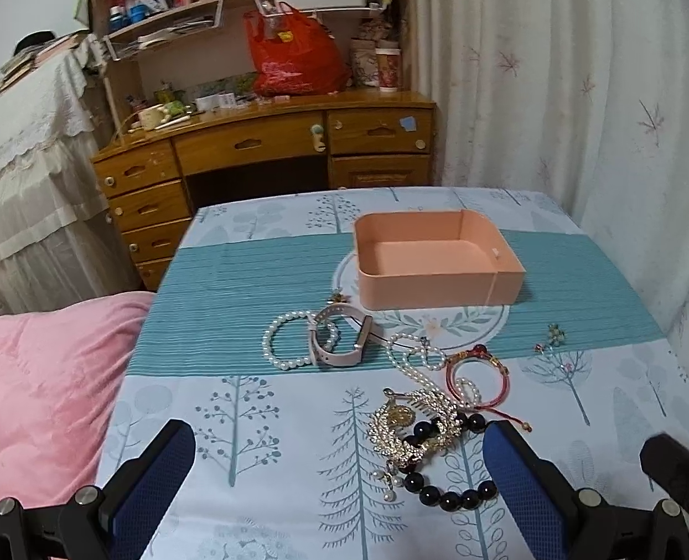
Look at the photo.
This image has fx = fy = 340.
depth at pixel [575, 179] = 53.5 centimeters
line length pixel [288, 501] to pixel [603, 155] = 61.3 centimeters
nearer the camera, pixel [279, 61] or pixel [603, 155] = pixel [603, 155]
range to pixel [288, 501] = 20.7 centimeters
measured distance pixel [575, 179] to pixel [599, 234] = 15.3 centimeters
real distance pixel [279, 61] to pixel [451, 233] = 91.4 centimeters
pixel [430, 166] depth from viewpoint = 108.6 centimeters
